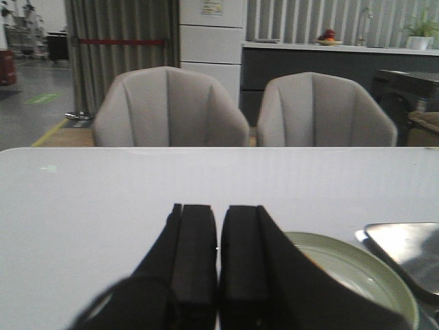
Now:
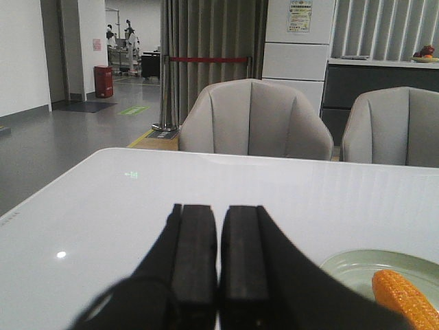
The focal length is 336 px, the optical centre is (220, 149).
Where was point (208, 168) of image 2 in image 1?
[126, 165]
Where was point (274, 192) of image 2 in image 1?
[193, 185]
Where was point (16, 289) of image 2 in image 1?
out of view
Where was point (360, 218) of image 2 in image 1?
[271, 204]
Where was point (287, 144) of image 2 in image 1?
[207, 132]
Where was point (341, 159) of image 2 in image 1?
[257, 142]
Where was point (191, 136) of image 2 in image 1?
[107, 129]
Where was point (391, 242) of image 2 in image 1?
[297, 224]
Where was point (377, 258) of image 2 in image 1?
hidden
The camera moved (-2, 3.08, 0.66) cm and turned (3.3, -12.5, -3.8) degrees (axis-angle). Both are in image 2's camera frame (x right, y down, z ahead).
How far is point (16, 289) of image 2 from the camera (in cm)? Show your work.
In image 1: out of view, so can't triangulate
Depth by eye ≈ 38.8 cm
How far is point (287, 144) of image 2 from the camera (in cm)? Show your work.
In image 1: (207, 132)
Lens distortion: small
With the camera's turn undone = (207, 132) rotated by (-3.3, 12.5, 3.8) degrees = (281, 153)
Parallax in y = 153 − 144 = 9 px, too small to triangulate
Depth by eye ≈ 118.1 cm
